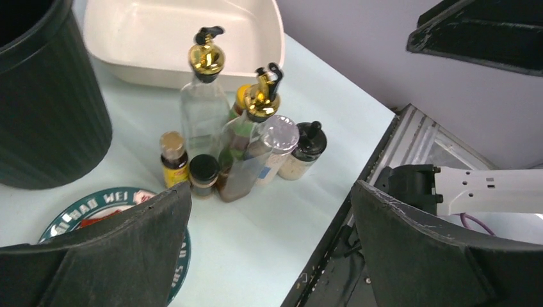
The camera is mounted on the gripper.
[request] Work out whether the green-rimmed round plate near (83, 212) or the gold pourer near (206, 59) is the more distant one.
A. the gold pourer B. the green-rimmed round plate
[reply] B
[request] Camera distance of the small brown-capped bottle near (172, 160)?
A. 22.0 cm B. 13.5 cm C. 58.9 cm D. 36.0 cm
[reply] D
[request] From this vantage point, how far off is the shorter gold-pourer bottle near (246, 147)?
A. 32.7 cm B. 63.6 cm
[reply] A
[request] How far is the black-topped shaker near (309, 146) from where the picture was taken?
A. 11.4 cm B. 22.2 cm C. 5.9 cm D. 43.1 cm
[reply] D
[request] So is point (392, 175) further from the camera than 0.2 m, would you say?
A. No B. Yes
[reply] B
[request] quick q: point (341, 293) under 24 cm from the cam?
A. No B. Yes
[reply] A
